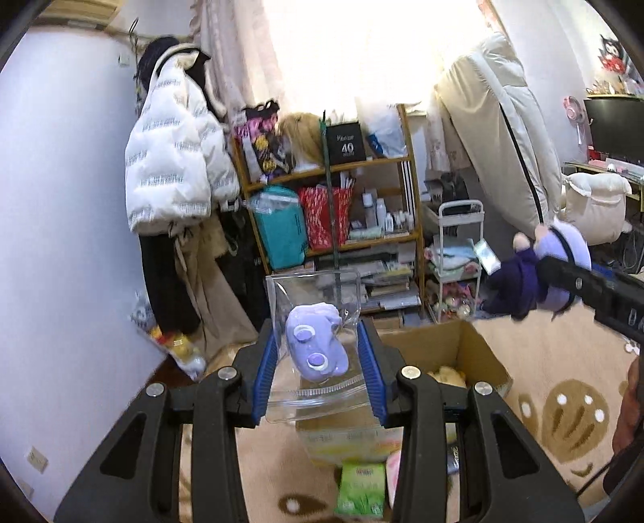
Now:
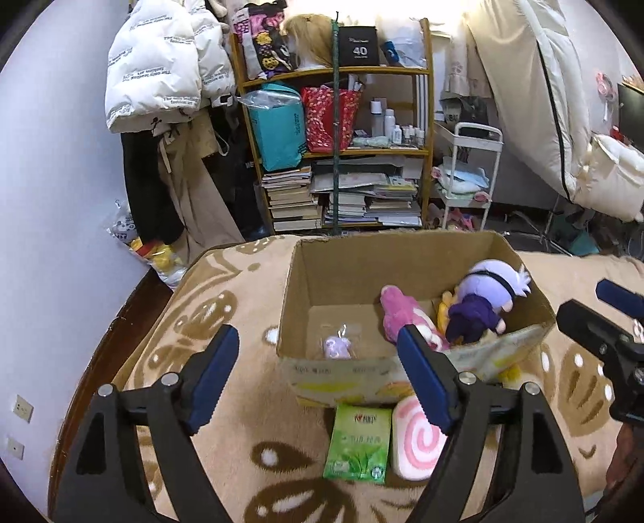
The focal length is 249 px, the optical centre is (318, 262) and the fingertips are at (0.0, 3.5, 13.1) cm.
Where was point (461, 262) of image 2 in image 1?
[436, 351]
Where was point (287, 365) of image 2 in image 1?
[303, 438]
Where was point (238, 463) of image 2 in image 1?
[267, 511]
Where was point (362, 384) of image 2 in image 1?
[360, 446]
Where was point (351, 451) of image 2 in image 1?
[355, 495]
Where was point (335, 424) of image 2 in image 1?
[342, 477]
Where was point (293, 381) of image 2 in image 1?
[309, 449]
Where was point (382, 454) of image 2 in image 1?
[379, 495]
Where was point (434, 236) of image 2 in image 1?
[410, 336]
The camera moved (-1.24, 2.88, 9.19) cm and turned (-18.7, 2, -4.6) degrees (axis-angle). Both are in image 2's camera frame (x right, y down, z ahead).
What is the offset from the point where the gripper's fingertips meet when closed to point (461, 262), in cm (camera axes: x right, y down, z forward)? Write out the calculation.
Match in image 1: (436, 351)
Lens distortion: large, but it has little effect on this depth
Corrected for the turn = (436, 351) rotated by (18.7, -2, 4.6) degrees = (415, 274)
Parallax in x = 415 - 461 = -46 px
Pixels from centre = 415 - 318 = 97 px
Depth = (focal length × move right - pixels from centre × move ahead) / parallax = (249 × (-1.24) - 97 × 9.19) / (-46) = (-308.76 - 891.43) / (-46) = -1200.19 / (-46) = 26.1 cm
Right of the camera ≈ 17.0 cm
Down from the camera ≈ 0.0 cm
From the fingertips = (right, down, depth) - fingertips = (17.0, 0.0, 26.1) - (0.0, 3.5, 13.1) = (17.0, -3.5, 13.0) cm
Between the fingers? no
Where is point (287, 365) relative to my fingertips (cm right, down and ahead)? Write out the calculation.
Match in image 1: (303, 438)
Lens distortion: too large to triangulate
Depth by eye ≈ 15.5 cm
Right of the camera ≈ -2.0 cm
Down from the camera ≈ 6.9 cm
From the fingertips = (right, down, depth) - fingertips = (-2.0, 6.9, 15.5) - (0.0, 3.5, 13.1) = (-2.0, 3.4, 2.4) cm
Between the fingers? no
